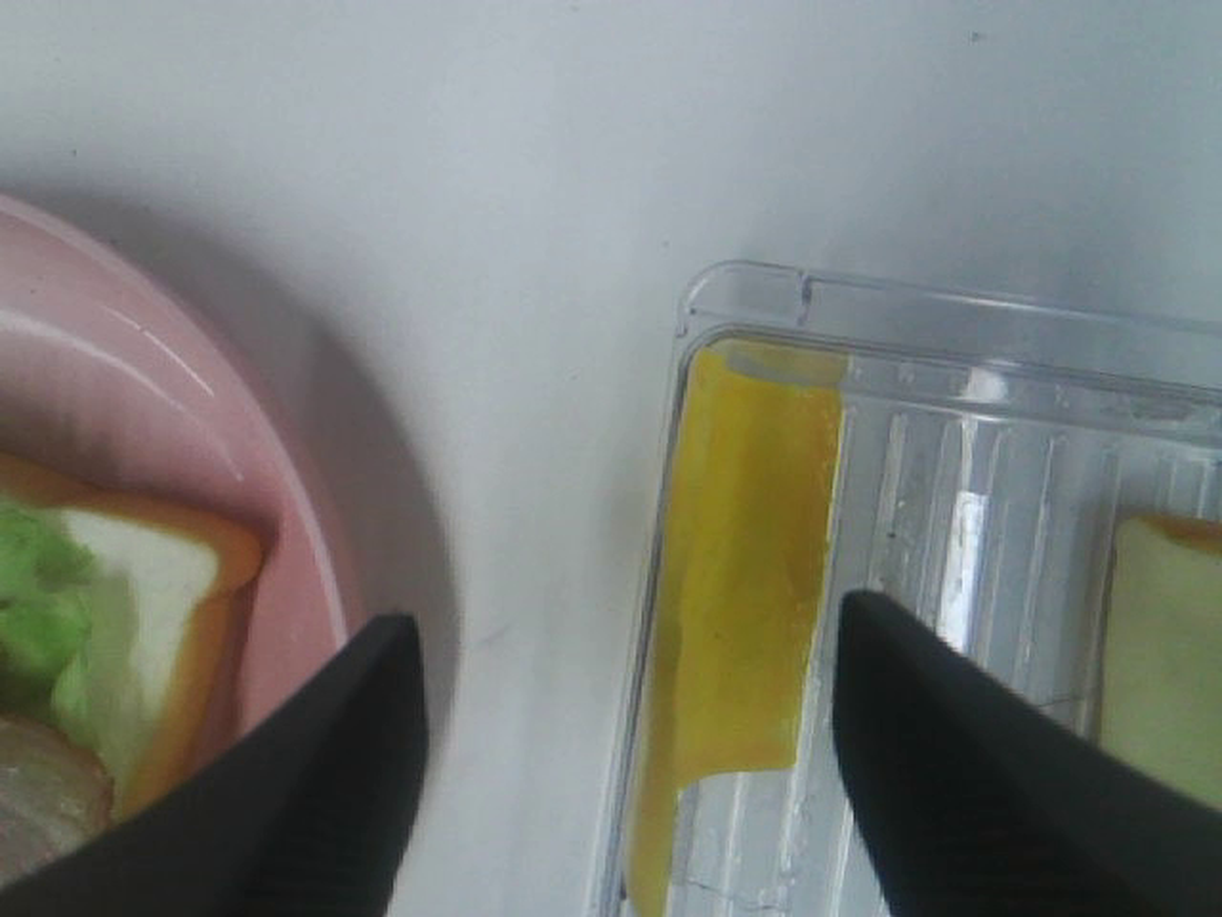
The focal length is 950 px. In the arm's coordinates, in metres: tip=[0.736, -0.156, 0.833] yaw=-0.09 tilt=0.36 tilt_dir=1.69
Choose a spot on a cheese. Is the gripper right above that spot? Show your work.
Cheese: pixel (736, 554)
Where the gripper would land: (634, 565)
Error right in the picture ≈ 0.021 m
Error up in the picture ≈ 0.005 m
Picture right, in the arm's axes = (cos(yaw), sin(yaw)) = (cos(-0.09), sin(-0.09)) = (0.996, -0.090)
Picture up, in the arm's axes = (-sin(yaw), cos(yaw)) = (0.090, 0.996)
Move = error right * picture right + error up * picture up = 0.021 * (0.996, -0.090) + 0.005 * (0.090, 0.996) = (0.021, 0.003) m
Goal = tip + move = (0.736, -0.156) + (0.021, 0.003) = (0.757, -0.153) m
Length of the move = sqrt(0.021^2 + 0.003^2) = 0.021 m
Lined up (within 0.02 m)? 0.021 >= 0.02, so no
